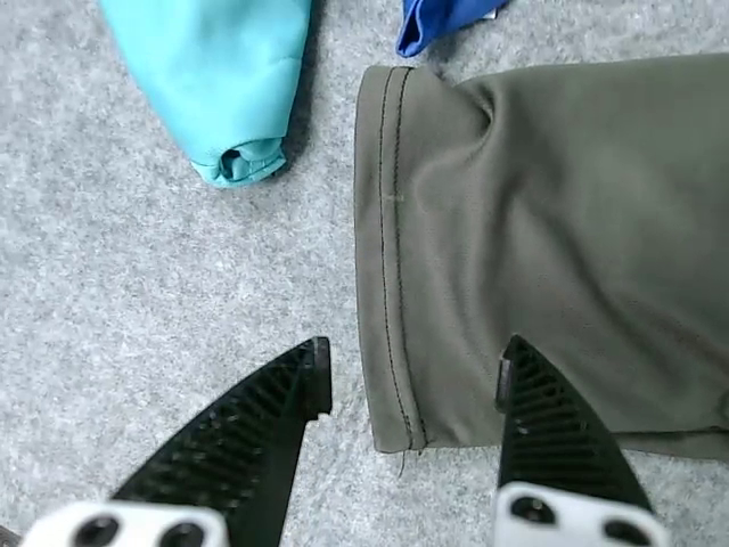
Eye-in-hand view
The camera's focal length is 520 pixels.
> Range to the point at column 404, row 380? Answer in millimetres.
228 millimetres
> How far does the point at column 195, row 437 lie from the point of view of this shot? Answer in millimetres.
93 millimetres
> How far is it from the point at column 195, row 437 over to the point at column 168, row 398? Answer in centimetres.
18.3 centimetres
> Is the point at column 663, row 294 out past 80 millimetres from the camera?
yes
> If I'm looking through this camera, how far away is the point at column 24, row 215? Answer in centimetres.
27.6 centimetres
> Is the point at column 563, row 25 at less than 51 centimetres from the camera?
yes
